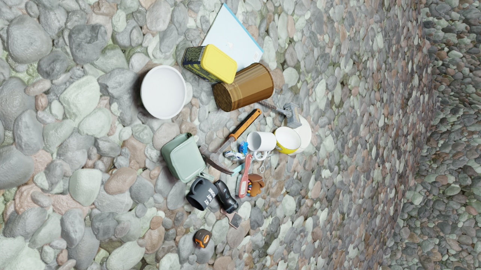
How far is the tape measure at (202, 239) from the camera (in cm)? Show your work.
Edge pixels: (206, 229), (198, 245)
Real size across the view: about 6.1 cm
Apparent size = sqrt((206 - 198)^2 + (245 - 229)^2) = 18 px
Focal length: about 340 px
Depth = focal length * real size / apparent size = 340 * 6.1 / 18 = 115.2 cm
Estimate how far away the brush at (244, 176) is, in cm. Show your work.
Edge pixels: (247, 154), (241, 198)
Real size across the view: about 16.3 cm
Apparent size = sqrt((247 - 241)^2 + (198 - 154)^2) = 44 px
Depth = focal length * real size / apparent size = 340 * 16.3 / 44 = 126.0 cm
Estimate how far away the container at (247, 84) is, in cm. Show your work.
Edge pixels: (214, 97), (272, 77)
Real size across the view: about 20.5 cm
Apparent size = sqrt((272 - 214)^2 + (97 - 77)^2) = 61 px
Depth = focal length * real size / apparent size = 340 * 20.5 / 61 = 114.3 cm
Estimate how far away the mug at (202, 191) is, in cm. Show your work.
Edge pixels: (210, 181), (191, 205)
Real size across the view: about 9.8 cm
Apparent size = sqrt((210 - 191)^2 + (205 - 181)^2) = 31 px
Depth = focal length * real size / apparent size = 340 * 9.8 / 31 = 107.5 cm
